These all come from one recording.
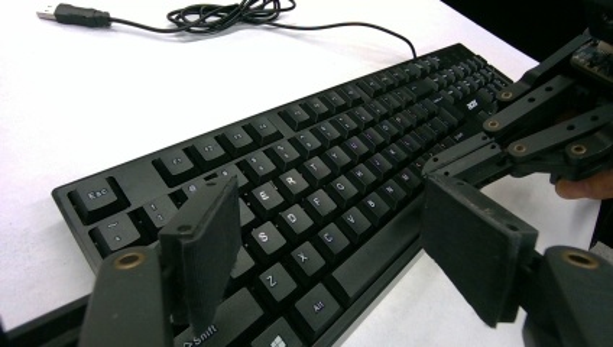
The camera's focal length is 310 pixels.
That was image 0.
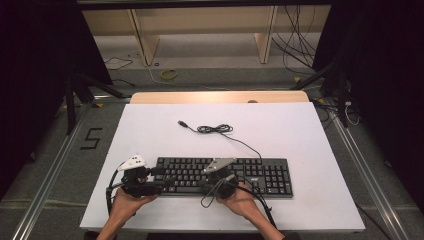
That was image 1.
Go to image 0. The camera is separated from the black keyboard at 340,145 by 20.8 cm.
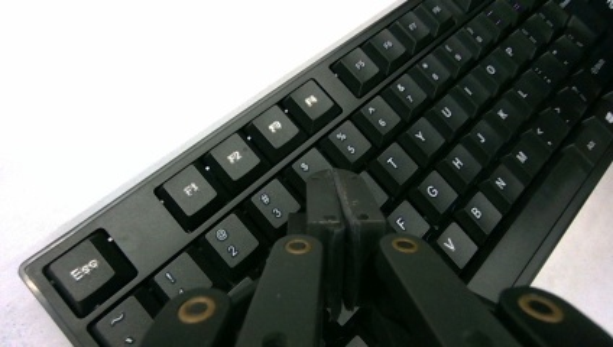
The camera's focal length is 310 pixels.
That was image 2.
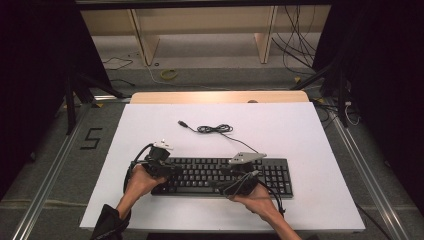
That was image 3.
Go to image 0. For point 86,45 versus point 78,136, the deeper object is point 86,45.
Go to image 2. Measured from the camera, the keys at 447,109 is 13.7 cm away.
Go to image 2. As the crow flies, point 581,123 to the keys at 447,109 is 7.9 cm.
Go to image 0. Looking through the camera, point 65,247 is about 14.2 cm away.
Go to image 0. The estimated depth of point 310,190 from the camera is 18.0 cm.
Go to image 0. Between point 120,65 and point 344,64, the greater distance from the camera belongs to point 344,64.
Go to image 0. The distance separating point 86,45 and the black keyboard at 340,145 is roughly 19.9 cm.
